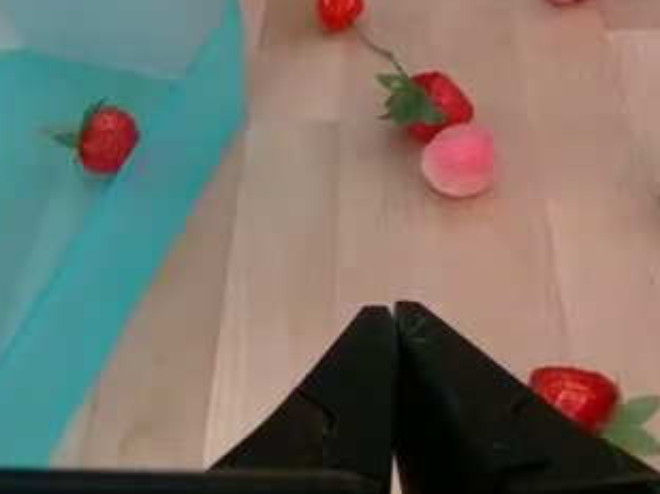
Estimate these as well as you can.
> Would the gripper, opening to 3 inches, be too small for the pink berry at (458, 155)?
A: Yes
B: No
B
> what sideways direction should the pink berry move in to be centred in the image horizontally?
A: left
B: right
A
